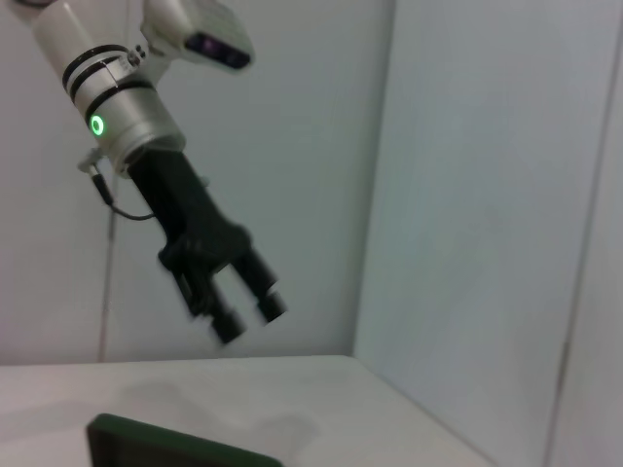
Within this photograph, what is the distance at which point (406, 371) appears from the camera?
76.0cm

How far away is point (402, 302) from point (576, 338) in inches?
11.38

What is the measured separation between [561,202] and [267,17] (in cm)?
45.1

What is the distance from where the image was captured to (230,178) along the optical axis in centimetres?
79.5

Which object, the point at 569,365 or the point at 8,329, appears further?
the point at 8,329

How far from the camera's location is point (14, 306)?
2.369ft

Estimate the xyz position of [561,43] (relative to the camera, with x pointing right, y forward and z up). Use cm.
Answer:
(22.0, 53.9, 17.4)

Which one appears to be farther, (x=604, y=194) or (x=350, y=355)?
(x=350, y=355)

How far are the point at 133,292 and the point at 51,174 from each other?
0.587 ft

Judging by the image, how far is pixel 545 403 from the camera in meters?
0.54

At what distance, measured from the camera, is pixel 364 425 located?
0.65m

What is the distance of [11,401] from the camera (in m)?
0.61

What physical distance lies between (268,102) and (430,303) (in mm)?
341

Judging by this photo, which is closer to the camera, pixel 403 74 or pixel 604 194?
pixel 604 194

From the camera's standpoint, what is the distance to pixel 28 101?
0.69m

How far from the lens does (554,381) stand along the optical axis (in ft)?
1.74

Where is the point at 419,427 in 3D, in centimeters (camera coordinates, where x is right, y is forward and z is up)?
(11.4, 66.9, -21.7)
